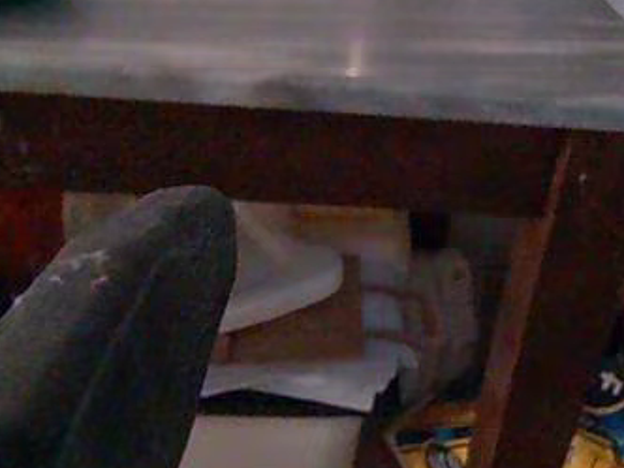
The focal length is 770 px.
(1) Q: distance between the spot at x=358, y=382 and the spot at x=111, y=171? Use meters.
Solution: 0.473 meters
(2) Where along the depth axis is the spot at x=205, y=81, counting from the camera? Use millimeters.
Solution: 390 millimeters
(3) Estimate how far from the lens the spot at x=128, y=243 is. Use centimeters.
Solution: 8.1 centimeters
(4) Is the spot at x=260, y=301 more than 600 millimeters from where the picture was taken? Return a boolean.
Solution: true
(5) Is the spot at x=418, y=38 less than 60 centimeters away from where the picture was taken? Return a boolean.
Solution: true
